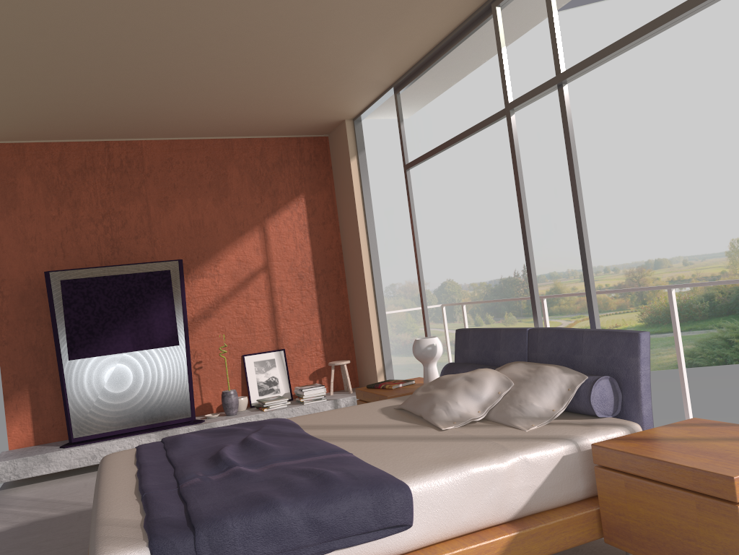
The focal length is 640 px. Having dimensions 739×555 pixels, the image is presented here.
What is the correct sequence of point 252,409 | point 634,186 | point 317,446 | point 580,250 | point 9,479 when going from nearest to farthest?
point 317,446 → point 580,250 → point 9,479 → point 252,409 → point 634,186

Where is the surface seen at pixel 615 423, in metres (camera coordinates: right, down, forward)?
(1.07, 0.63, 2.79)

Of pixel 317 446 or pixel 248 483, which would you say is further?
pixel 317 446

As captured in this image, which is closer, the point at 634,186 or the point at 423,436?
the point at 423,436

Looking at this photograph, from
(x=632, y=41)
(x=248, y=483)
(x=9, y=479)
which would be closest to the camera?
(x=248, y=483)

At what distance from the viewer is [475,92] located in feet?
76.2

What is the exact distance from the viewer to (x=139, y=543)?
2.03 meters

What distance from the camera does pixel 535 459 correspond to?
8.30 ft

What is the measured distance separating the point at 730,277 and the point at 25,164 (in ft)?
69.0

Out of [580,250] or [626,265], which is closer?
[580,250]

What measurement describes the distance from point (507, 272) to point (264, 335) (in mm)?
17171

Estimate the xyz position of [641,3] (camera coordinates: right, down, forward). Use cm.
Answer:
(917, -920, 2154)

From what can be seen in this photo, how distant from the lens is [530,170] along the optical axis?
2266 centimetres

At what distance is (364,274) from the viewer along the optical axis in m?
6.73

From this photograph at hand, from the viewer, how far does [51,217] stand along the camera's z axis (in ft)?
20.3

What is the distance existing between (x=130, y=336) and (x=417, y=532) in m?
4.38

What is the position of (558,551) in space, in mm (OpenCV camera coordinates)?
(725, 1049, 2459)

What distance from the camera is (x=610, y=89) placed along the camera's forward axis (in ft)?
71.7

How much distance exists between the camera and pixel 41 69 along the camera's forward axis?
4586 millimetres

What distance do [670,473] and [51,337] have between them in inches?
222

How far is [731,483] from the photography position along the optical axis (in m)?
1.95

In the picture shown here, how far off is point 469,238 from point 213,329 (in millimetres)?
17565

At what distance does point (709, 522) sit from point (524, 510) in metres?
0.67
